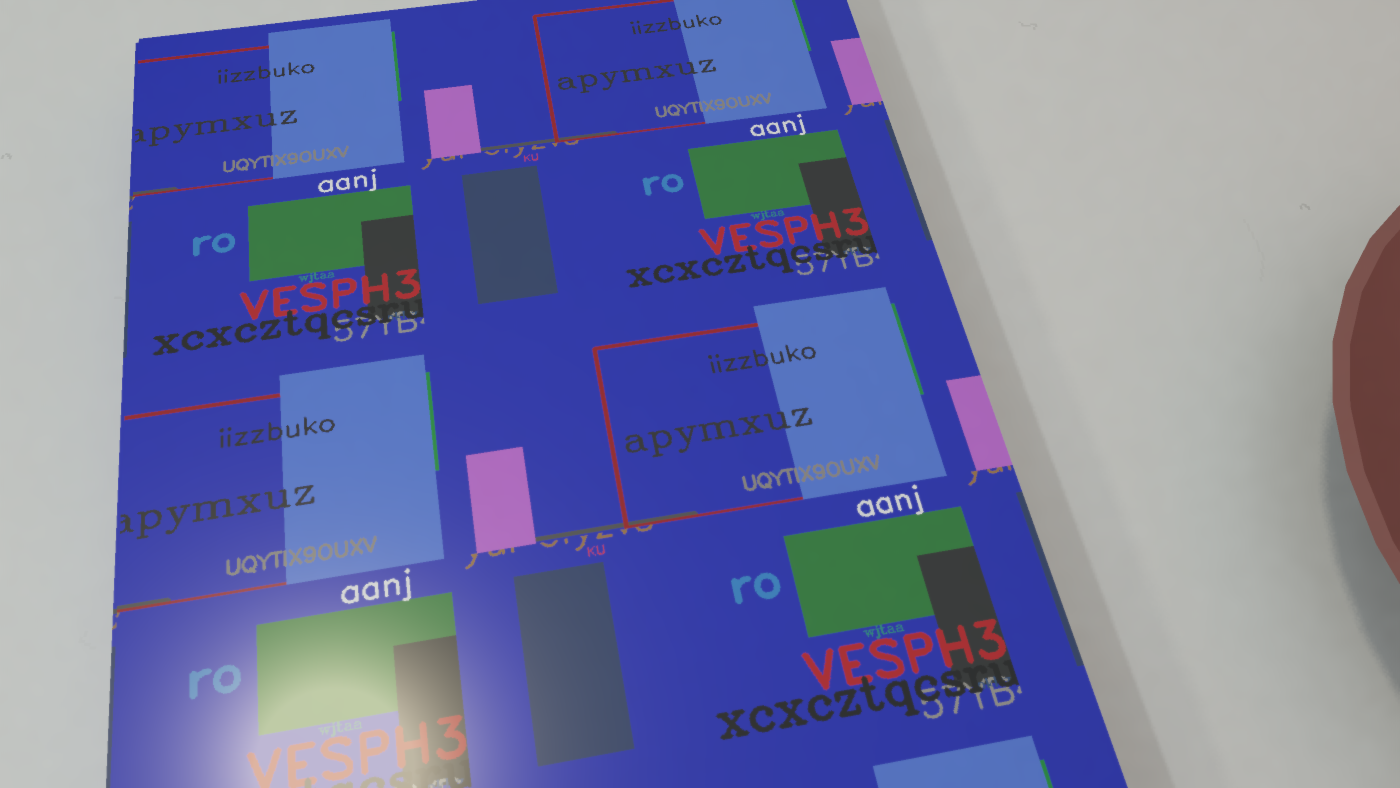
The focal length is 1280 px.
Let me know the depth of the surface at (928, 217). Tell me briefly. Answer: Its depth is about 0.273 metres.
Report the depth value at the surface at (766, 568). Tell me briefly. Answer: 0.213 metres from the camera.
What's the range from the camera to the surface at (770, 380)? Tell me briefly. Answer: Its depth is about 0.232 metres.
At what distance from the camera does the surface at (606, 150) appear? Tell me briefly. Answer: Depth: 0.258 metres.
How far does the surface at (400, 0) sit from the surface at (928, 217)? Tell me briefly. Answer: Best guess: 0.134 metres.
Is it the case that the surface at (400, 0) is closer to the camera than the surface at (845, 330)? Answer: No
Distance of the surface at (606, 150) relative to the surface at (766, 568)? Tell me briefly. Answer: It comes to 0.095 metres.
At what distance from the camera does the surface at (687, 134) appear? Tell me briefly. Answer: I'd estimate 0.261 metres.
